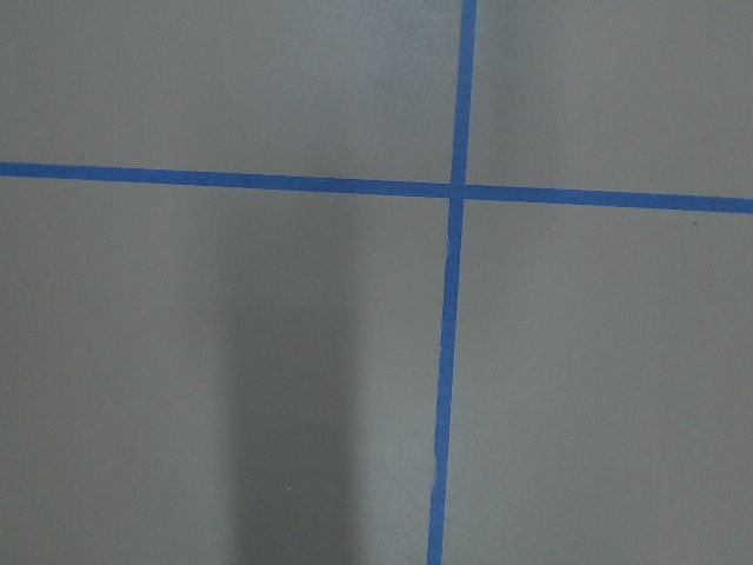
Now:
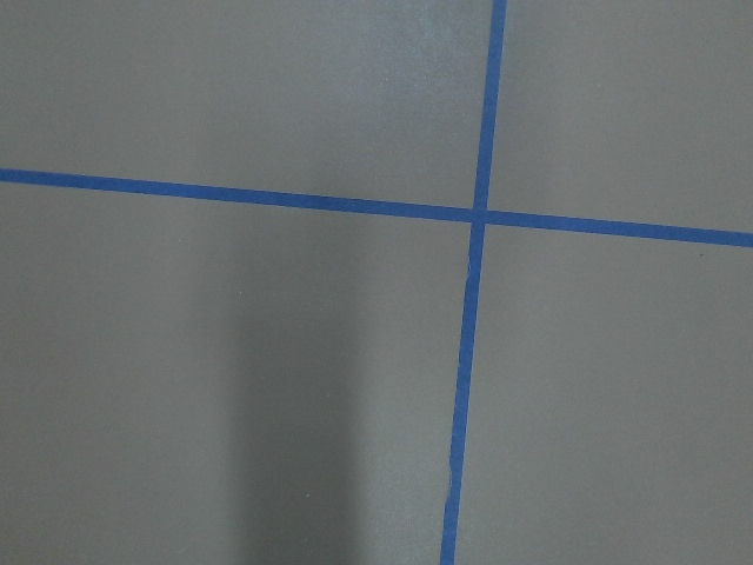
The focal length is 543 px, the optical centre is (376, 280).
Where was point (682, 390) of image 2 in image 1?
[677, 366]
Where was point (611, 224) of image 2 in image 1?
[597, 194]
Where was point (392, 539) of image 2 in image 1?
[377, 531]
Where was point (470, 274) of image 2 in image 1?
[449, 253]
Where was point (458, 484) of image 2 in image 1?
[444, 472]
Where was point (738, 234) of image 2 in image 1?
[732, 200]
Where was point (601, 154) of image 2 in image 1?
[585, 120]
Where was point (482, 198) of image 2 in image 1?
[460, 172]
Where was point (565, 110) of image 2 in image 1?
[545, 74]
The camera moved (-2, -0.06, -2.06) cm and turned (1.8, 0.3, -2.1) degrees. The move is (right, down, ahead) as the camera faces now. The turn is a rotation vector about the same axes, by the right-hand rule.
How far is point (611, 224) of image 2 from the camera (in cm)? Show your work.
In image 1: (597, 194)
Lens distortion: small
With the camera's turn undone = (597, 194) rotated by (-1.8, -0.3, 2.1) degrees = (595, 220)
Shift in x = 595 − 611 = -16 px
Pixels from centre = 595 − 376 = 219 px
Depth = (focal length × move right − pixels from centre × move ahead) / shift = (543 × (-2) − 219 × (-2.06)) / (-16) = (-1086 − (-451.14)) / (-16) = -634.86 / (-16) = 39.7 cm
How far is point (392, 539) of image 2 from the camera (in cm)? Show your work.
In image 1: (377, 531)
Lens distortion: small
With the camera's turn undone = (377, 531) rotated by (-1.8, -0.3, 2.1) degrees = (364, 552)
Shift in x = 364 − 392 = -28 px
Pixels from centre = 364 − 376 = -12 px
Depth = (focal length × move right − pixels from centre × move ahead) / shift = (543 × (-2) − (-12) × (-2.06)) / (-28) = (-1086 − 24.72) / (-28) = -1110.72 / (-28) = 39.7 cm
